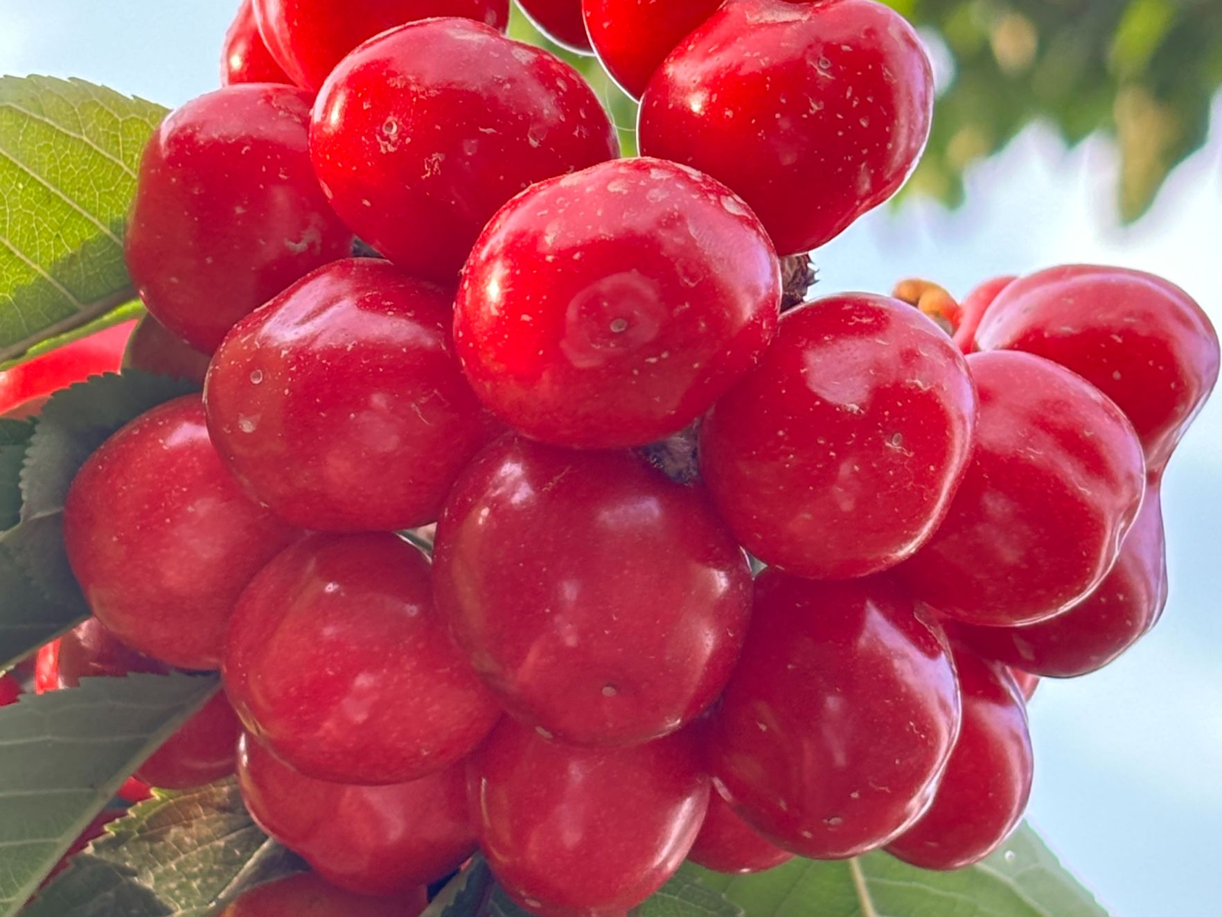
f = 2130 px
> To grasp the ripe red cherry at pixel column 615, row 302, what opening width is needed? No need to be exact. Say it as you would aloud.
twenty-four millimetres
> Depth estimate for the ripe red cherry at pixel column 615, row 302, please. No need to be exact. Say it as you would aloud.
one hundred fifty-two millimetres
